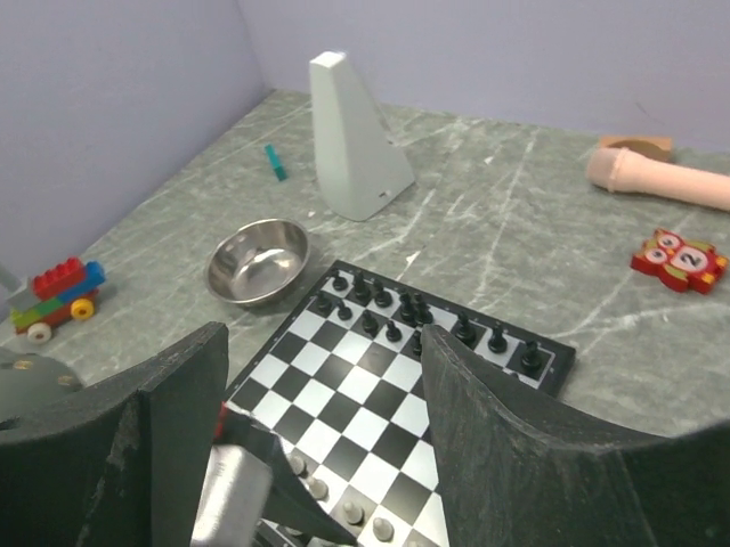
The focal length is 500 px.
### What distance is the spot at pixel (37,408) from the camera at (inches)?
8.4in

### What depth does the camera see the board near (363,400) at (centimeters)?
46.5cm

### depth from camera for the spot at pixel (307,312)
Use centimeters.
55.3cm

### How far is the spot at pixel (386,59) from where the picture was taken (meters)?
0.786m

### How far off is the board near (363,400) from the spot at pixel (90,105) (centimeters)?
64.7cm

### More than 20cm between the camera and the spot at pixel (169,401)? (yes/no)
no

